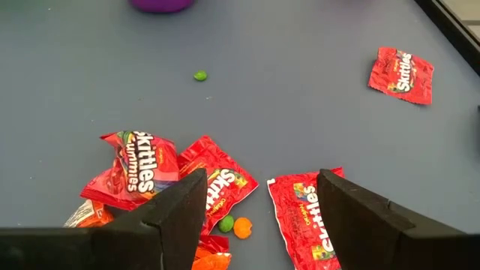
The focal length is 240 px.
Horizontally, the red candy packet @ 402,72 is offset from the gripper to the right.
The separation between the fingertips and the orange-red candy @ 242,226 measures 0.108 meters.
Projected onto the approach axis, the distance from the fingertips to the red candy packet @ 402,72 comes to 0.217 meters.
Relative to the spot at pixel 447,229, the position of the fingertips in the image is higher.
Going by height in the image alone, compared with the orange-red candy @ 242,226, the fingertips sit higher.
